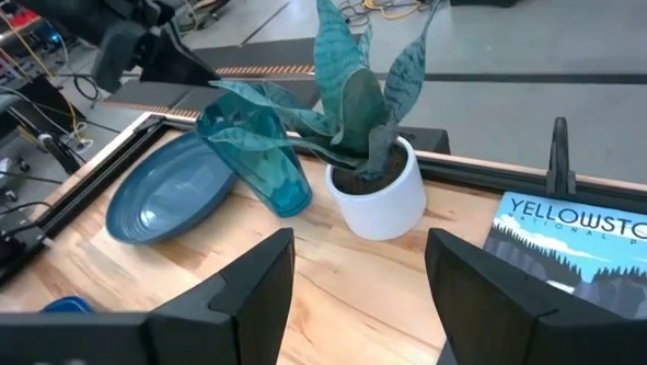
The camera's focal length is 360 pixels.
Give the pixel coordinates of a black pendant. No black pendant in view.
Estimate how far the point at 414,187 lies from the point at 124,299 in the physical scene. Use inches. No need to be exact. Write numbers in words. Sixteen inches.
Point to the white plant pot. 378,190
